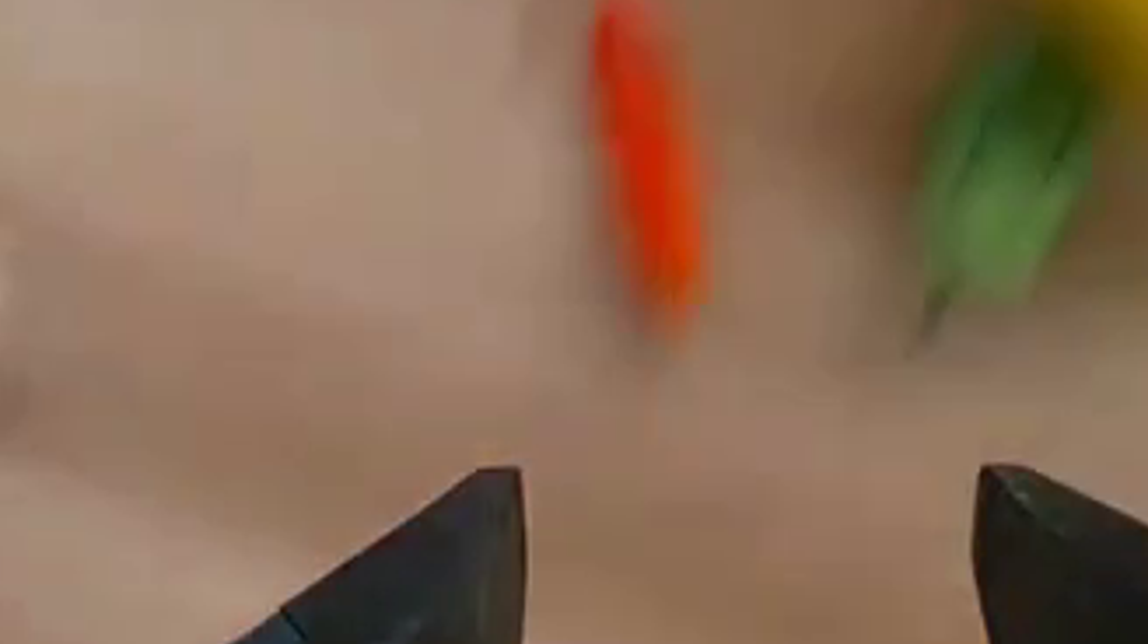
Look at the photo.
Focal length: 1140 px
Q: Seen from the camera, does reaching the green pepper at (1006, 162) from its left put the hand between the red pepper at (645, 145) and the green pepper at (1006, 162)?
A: yes
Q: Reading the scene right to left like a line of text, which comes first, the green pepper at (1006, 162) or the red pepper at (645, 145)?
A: the green pepper
